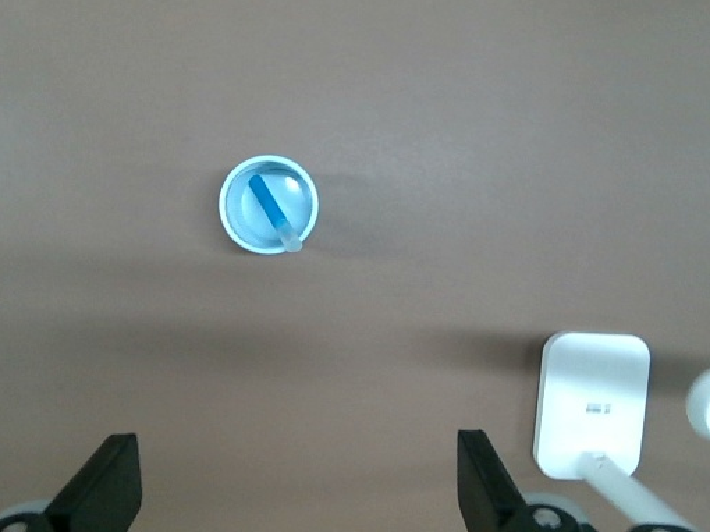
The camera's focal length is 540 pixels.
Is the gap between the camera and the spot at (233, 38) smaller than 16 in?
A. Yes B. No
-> B
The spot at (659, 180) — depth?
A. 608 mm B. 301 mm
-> A
